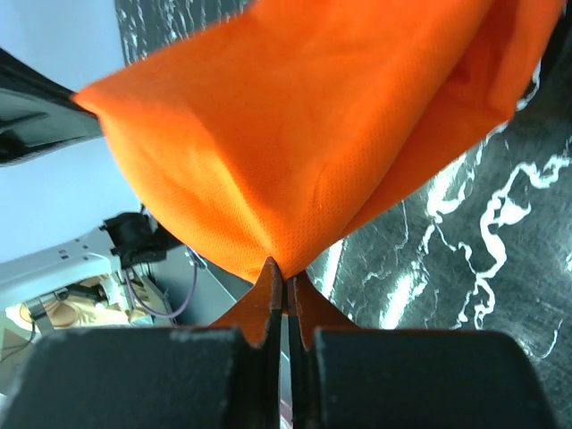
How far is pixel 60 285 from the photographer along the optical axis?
50.8 cm

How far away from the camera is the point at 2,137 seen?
241 mm

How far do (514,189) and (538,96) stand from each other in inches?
2.20

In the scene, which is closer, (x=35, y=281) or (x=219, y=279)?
(x=35, y=281)

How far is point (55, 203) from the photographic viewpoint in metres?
0.77

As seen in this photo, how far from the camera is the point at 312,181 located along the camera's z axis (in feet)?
0.43

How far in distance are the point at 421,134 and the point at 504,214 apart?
0.10m

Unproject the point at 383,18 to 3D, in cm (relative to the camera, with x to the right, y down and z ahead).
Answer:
(4.9, -10.3, 17.9)

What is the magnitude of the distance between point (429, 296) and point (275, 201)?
8.55 inches

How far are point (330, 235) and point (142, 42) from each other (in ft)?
1.98

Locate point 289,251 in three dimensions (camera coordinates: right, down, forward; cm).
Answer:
(0.0, 1.2, 12.3)

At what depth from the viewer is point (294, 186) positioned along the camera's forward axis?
0.13 metres

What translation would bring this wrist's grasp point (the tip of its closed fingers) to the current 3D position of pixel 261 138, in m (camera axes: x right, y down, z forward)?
(-0.011, -0.056, 0.010)

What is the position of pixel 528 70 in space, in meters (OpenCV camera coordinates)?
(0.123, -0.076, 0.177)

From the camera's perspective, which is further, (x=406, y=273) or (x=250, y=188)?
(x=406, y=273)

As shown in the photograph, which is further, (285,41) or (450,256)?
(450,256)

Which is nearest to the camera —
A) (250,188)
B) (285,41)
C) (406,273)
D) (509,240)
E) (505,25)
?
(250,188)

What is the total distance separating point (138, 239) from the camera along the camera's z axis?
55.7 cm

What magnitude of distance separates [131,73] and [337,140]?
158 mm

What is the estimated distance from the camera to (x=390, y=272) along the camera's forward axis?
32.2 centimetres

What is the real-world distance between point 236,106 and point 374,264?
21.5 centimetres

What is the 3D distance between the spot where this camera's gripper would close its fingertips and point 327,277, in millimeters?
256

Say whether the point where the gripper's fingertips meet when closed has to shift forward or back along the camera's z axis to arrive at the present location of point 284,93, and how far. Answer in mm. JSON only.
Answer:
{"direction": "forward", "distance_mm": 27}

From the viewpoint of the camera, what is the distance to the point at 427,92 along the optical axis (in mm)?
141

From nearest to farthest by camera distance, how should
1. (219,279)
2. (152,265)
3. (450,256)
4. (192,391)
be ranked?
(192,391)
(450,256)
(219,279)
(152,265)

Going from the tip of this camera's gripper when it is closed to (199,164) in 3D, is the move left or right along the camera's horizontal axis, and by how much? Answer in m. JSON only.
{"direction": "left", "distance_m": 0.040}

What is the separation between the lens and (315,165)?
0.14m
